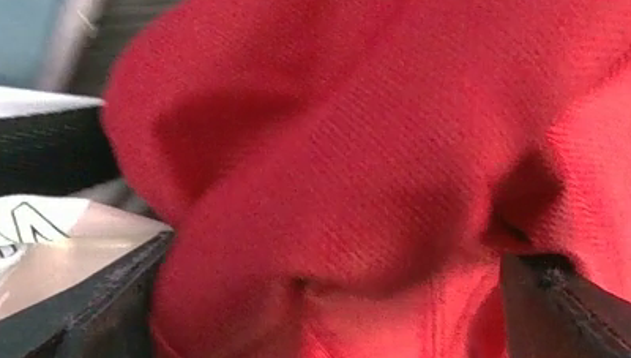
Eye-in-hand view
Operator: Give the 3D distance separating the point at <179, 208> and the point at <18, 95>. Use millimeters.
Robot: 46 mm
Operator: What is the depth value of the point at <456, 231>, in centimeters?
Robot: 12.3 cm
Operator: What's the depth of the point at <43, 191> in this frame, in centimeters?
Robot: 16.0 cm
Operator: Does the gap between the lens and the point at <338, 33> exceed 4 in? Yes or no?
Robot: Yes
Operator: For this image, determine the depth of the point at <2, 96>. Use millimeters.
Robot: 153 mm
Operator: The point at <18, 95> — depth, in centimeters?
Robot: 15.3 cm
